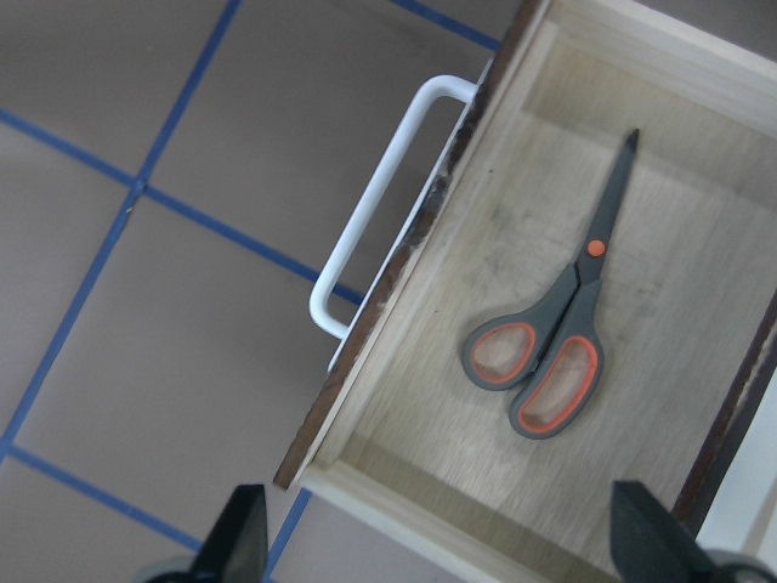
- What's the hand-relative offset to the scissors?
- 0.081 m right; 0.008 m up; 0.181 m forward
- how far till the fingertips are even with the handle at (562, 385)
- 0.178 m
- Do I correct left or right to get aligned with the handle at (562, 385)?
- Right
